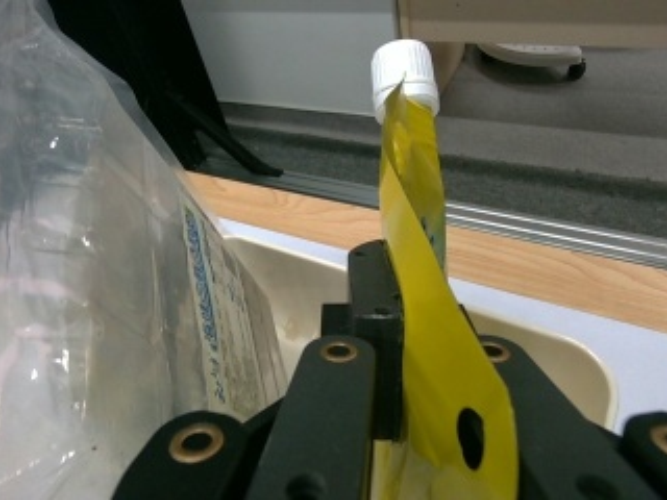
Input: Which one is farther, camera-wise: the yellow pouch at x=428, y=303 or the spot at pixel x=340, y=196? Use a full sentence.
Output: Checking the yellow pouch at x=428, y=303 against the spot at pixel x=340, y=196, the farther from the camera turns out to be the spot at pixel x=340, y=196.
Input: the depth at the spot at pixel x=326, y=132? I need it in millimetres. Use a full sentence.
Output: The distance from the camera to the spot at pixel x=326, y=132 is 1622 mm.
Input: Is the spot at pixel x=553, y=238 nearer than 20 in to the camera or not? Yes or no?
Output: No.
